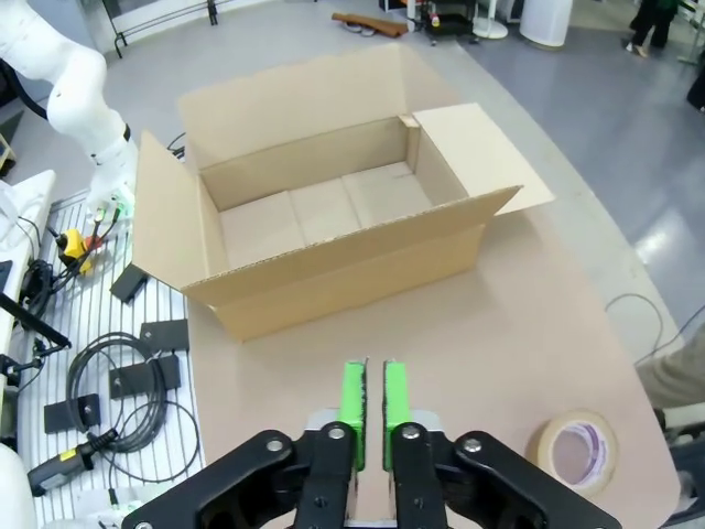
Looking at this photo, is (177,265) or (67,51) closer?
(177,265)

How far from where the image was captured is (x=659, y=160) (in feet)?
6.419

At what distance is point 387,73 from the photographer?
0.563 meters

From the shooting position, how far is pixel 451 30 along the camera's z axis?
253.4cm

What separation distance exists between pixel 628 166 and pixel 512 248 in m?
2.009

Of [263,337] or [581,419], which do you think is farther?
[263,337]

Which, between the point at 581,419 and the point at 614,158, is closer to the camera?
the point at 581,419

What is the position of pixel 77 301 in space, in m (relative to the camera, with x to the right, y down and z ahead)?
(-0.629, 0.060, 0.757)

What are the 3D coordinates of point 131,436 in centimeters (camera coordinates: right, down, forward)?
(-39.4, 28.7, 59.1)

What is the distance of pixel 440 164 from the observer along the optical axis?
57.3 cm

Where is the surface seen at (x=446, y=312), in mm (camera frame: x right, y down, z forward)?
(128, 52, 541)

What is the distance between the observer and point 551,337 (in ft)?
1.670

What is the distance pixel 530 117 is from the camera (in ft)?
7.034

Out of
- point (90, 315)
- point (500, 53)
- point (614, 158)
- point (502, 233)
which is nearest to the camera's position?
point (502, 233)

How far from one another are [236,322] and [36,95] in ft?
14.283

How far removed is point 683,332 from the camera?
54.26 inches

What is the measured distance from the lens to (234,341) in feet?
1.758

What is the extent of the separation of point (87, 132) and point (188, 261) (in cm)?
45.9

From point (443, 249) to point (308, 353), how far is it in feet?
0.727

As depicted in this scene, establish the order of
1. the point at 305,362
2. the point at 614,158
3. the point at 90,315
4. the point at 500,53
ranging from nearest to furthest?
the point at 305,362 < the point at 90,315 < the point at 614,158 < the point at 500,53

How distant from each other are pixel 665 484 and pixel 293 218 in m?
0.707

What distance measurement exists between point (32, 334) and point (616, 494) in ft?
3.785

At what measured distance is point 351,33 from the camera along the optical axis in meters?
2.837
